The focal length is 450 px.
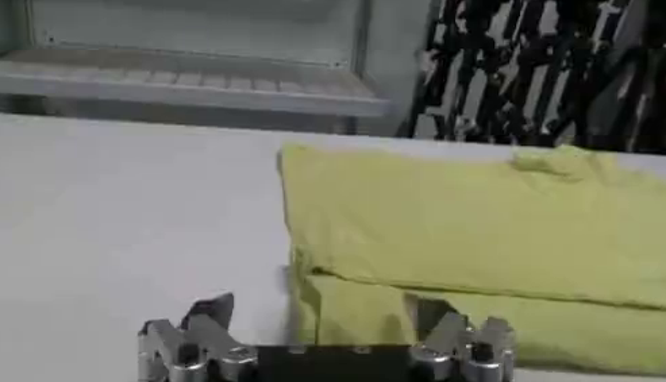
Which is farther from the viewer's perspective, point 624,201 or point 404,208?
point 624,201

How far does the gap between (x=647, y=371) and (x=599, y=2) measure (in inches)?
47.51

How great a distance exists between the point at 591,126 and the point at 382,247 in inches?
55.83

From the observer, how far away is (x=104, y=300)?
0.771 ft

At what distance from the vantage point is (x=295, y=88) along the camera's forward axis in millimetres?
1054

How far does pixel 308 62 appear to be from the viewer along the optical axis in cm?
128.0

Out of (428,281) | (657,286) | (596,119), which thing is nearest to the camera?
(428,281)

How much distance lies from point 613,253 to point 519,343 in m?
0.171

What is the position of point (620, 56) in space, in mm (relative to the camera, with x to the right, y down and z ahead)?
(827, -390, 1360)

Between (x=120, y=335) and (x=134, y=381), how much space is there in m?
0.031

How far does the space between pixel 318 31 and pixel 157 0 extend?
0.439 metres

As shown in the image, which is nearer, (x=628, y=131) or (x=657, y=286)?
(x=657, y=286)

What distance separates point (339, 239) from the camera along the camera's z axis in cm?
32.5

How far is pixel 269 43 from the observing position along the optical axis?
1.244 metres

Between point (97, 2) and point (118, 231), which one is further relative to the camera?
point (97, 2)

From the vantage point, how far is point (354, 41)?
1272 millimetres

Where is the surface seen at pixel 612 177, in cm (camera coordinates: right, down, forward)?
(32.1, -1.5, 54.2)

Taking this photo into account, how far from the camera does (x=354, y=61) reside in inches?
49.98

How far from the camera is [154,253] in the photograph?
282 mm

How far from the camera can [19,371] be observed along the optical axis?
0.186 m

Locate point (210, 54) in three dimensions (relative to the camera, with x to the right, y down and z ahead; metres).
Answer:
(-0.344, -0.380, 1.221)

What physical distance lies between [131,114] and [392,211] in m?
1.053

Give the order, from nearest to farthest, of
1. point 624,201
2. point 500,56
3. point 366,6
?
point 624,201, point 500,56, point 366,6
